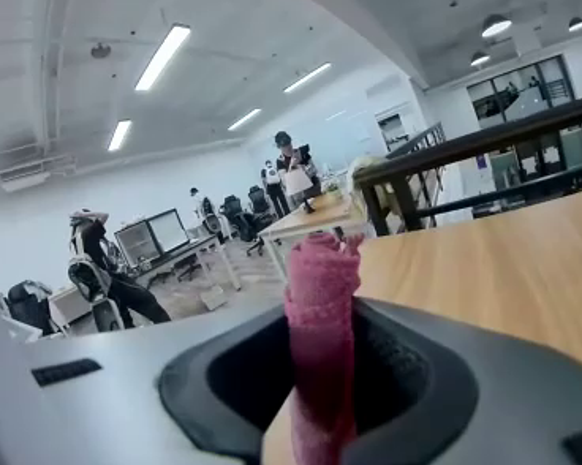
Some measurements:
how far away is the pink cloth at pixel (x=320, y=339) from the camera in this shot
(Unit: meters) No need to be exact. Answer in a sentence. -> Measured from the camera, the pink cloth at pixel (x=320, y=339) is 0.1 m away.
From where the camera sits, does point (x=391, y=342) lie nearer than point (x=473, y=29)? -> Yes
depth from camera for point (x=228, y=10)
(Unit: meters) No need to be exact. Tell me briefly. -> From the lens, point (x=228, y=10) is about 2.4 m away.
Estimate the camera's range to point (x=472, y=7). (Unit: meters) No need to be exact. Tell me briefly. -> In camera coordinates, point (x=472, y=7) has a depth of 2.5 m.
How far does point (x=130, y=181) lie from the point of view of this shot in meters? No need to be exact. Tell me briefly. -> From the lens, point (x=130, y=181) is about 4.7 m away.
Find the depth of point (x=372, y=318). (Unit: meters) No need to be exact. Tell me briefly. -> Measured from the camera, point (x=372, y=318) is 0.1 m away.
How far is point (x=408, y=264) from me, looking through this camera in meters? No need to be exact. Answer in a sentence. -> The distance from the camera to point (x=408, y=264) comes out to 0.6 m.
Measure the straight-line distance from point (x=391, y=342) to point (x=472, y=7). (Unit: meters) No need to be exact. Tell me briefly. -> The distance from point (x=391, y=342) to point (x=472, y=7) is 6.0 m.
